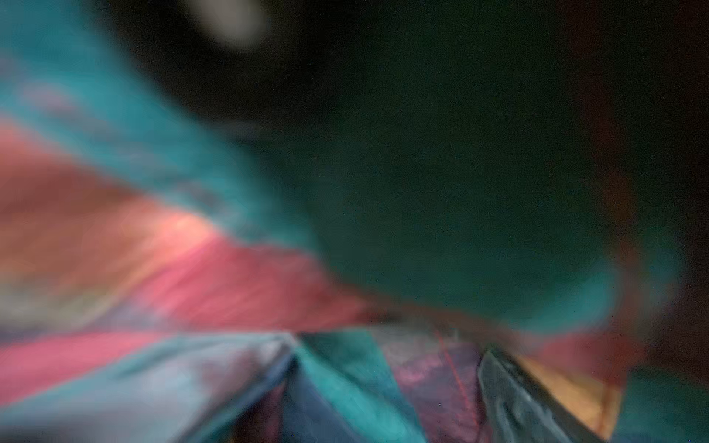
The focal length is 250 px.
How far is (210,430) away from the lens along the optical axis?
7.8 cm

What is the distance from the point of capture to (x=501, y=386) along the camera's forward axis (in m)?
0.08

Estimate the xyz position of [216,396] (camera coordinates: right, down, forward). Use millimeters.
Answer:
(-45, 53, 79)

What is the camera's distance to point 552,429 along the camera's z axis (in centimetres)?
6.1

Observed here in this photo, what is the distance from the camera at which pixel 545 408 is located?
0.07 metres

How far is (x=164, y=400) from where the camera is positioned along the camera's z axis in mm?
71

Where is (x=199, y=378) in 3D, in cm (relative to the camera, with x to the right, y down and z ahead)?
(-4.8, 4.6, 7.7)

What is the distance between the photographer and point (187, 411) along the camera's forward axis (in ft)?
0.23

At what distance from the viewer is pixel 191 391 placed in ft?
0.24

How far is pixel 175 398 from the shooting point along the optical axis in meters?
0.07

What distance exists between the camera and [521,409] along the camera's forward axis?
0.07 m
